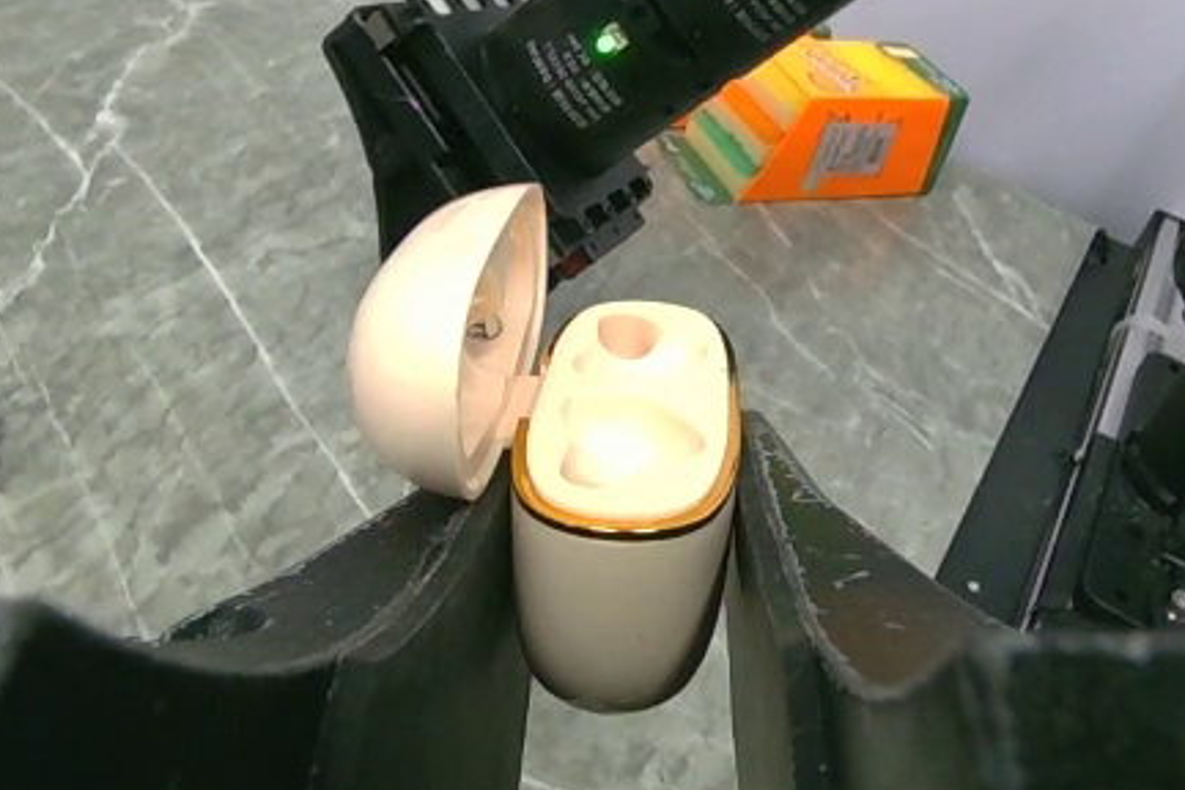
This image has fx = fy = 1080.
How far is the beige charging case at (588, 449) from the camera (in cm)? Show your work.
True size ≈ 4.9 cm
Edge pixels: (426, 222), (712, 621)
Size in pixels = √((712 − 426)² + (621 − 222)²) = 491 px
Distance from the camera = focal length × true size / size in pixels = 1080 × 4.9 / 491 = 10.8 cm
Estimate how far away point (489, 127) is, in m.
0.310
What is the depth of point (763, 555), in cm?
9.3
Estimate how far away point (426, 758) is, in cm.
7.3
